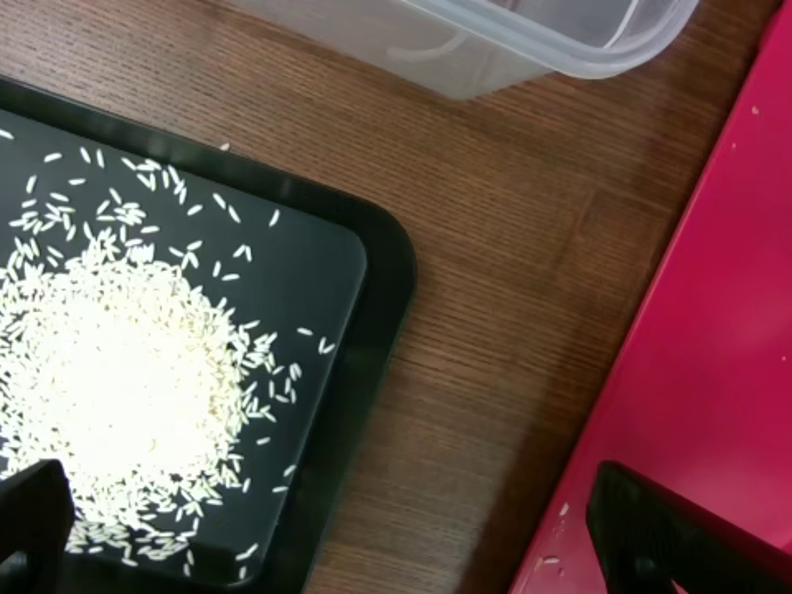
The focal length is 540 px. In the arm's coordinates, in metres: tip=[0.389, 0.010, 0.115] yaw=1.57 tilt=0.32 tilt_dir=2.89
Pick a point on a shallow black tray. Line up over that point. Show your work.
Shallow black tray: pixel (378, 269)
Where the gripper would land: (306, 337)
Offset right in the image ~ 0.029 m
Offset up in the image ~ 0.028 m
Image right, in the arm's axes = (cos(yaw), sin(yaw)) = (cos(1.57), sin(1.57)) = (0.001, 1.000)
Image up, in the arm's axes = (-sin(yaw), cos(yaw)) = (-1.000, 0.001)
Move = offset right * image right + offset up * image up = 0.029 * (0.001, 1.000) + 0.028 * (-1.000, 0.001) = (-0.028, 0.029) m
Goal = tip + move = (0.389, 0.010) + (-0.028, 0.029) = (0.361, 0.039) m
Distance to move = sqrt((-0.028)**2 + 0.029**2) = 0.040 m
Lined up to begin with (within 0.02 m)? 0.040 >= 0.02, so no
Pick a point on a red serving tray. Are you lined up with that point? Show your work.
Red serving tray: pixel (726, 414)
Where the gripper would land: (306, 337)
Offset right in the image ~ 0.192 m
Offset up in the image ~ -0.038 m
Image right, in the arm's axes = (cos(yaw), sin(yaw)) = (cos(1.57), sin(1.57)) = (0.001, 1.000)
Image up, in the arm's axes = (-sin(yaw), cos(yaw)) = (-1.000, 0.001)
Move = offset right * image right + offset up * image up = 0.192 * (0.001, 1.000) + (-0.038) * (-1.000, 0.001) = (0.038, 0.192) m
Goal = tip + move = (0.389, 0.010) + (0.038, 0.192) = (0.427, 0.202) m
Distance to move = sqrt(0.038**2 + 0.192**2) = 0.196 m
Lined up (within 0.02 m)? 0.196 >= 0.02, so no
